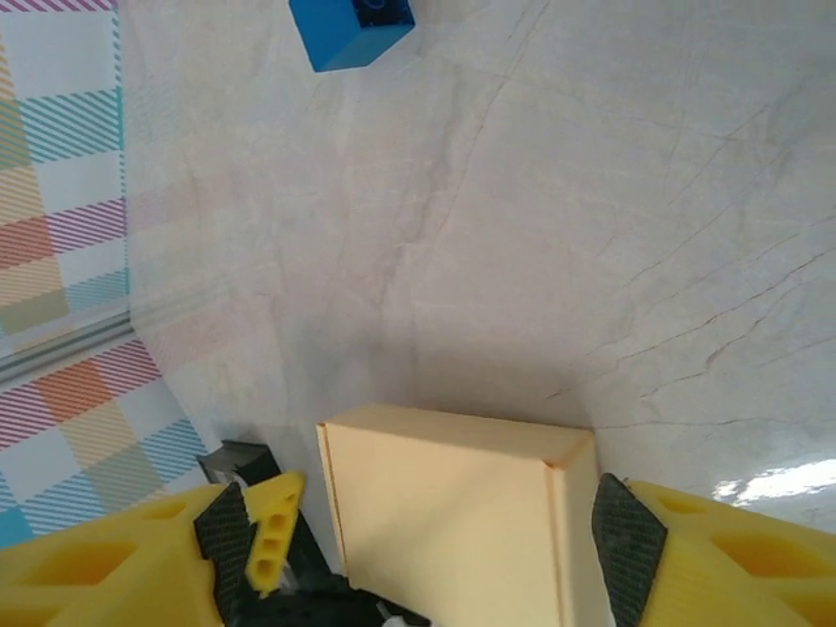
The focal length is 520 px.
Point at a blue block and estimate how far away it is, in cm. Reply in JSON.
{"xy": [346, 33], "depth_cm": 20.5}
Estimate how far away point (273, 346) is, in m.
0.47
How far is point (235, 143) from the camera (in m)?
0.37
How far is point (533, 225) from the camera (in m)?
0.22
